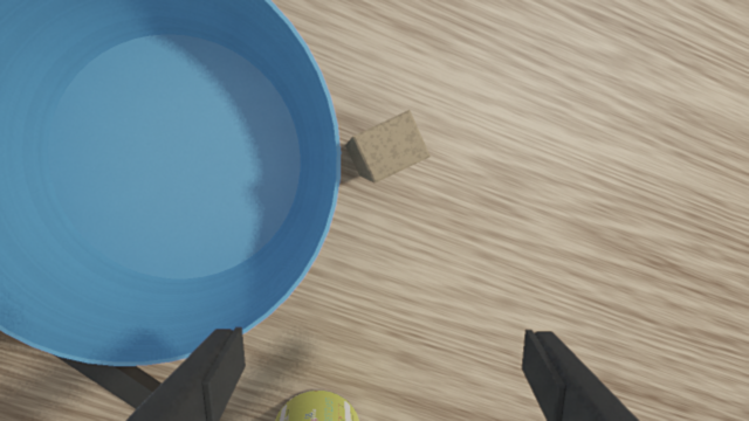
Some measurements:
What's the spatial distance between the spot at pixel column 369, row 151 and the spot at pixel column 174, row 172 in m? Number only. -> 0.13
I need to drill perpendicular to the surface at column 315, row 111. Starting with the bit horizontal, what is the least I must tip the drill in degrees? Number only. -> 18
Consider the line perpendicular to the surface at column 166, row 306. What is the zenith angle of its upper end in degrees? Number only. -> 69
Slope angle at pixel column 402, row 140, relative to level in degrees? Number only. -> 0
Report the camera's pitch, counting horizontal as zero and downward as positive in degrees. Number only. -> 82
